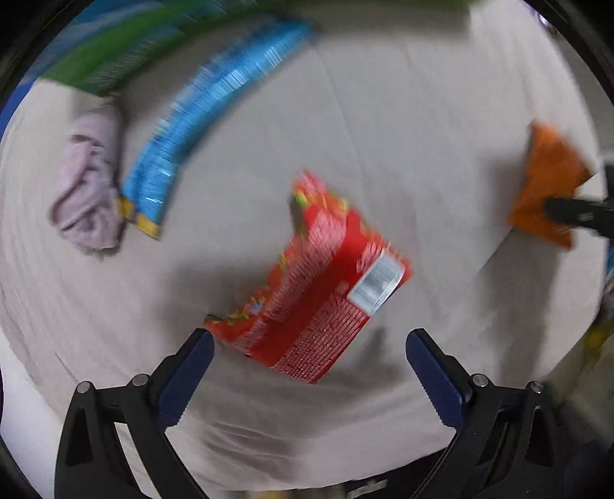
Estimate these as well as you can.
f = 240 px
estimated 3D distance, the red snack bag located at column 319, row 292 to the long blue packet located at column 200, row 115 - 11.3 centimetres
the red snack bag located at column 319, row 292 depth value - 10.7 centimetres
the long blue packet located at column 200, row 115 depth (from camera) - 10.0 centimetres
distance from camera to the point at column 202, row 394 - 14.3 centimetres
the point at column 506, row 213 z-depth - 12.1 centimetres
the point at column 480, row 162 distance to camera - 11.3 centimetres
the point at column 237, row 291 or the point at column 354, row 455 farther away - the point at column 354, row 455
